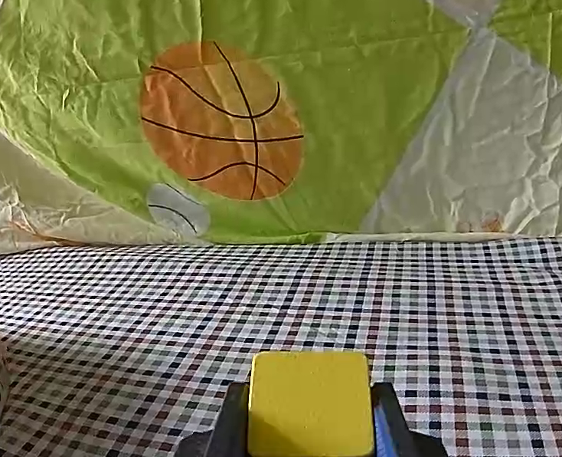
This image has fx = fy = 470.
**I want to know how far the surface at (418, 27) is from the surface at (91, 58). [m] Digits only.**
0.306

**From where this photo was taken, how far away is the surface at (143, 123) (m)? Digits only.**
0.437

**Depth to the surface at (142, 329), please. [m] Digits only.**
0.343

